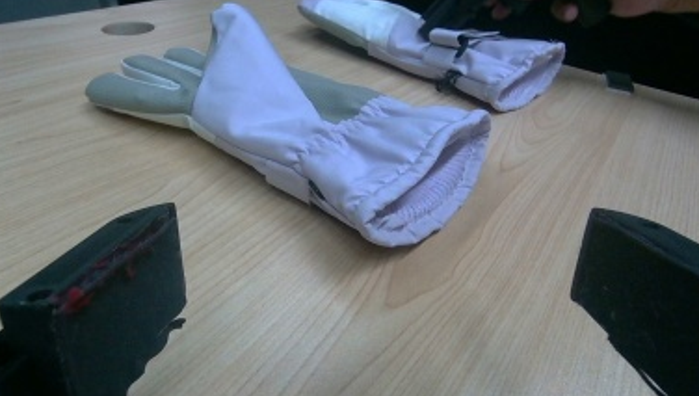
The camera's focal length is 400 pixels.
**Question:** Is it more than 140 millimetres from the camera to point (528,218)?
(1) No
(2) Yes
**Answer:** 2

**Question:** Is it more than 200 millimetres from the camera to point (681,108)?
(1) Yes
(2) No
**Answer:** 1

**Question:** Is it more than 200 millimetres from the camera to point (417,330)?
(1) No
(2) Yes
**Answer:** 1

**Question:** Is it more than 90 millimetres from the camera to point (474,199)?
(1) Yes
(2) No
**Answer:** 1

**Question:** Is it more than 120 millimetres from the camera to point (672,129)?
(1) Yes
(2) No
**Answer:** 1

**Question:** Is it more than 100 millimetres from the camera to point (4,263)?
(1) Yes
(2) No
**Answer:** 1

